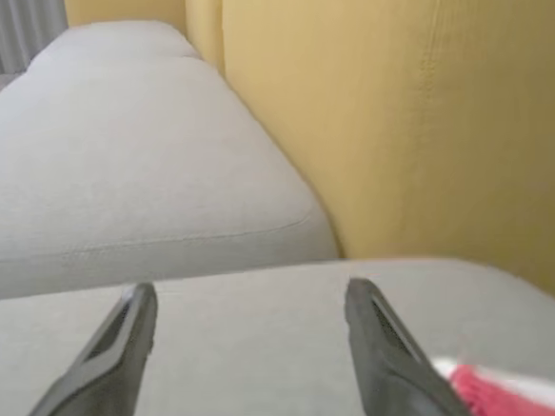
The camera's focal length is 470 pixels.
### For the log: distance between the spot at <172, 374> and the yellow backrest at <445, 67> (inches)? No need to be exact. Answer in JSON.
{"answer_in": 13}

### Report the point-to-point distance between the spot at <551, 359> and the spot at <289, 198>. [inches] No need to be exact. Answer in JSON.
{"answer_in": 13}

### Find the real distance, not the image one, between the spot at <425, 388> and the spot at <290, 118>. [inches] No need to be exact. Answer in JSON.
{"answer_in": 27}

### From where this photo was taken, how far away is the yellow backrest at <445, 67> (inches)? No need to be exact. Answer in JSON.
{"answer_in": 17}

